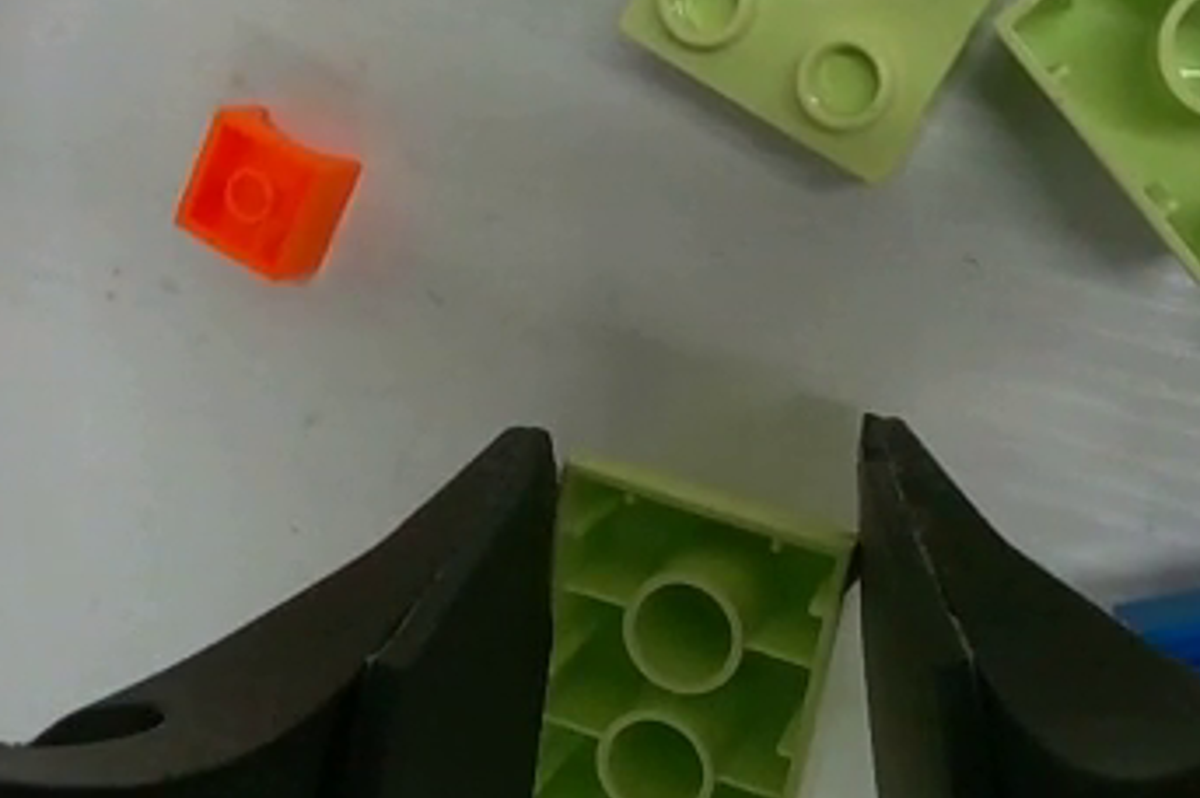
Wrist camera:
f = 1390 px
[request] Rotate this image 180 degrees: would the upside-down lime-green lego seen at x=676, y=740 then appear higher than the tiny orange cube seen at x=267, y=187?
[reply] yes
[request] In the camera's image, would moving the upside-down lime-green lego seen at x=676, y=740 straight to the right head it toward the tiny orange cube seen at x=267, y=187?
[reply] no
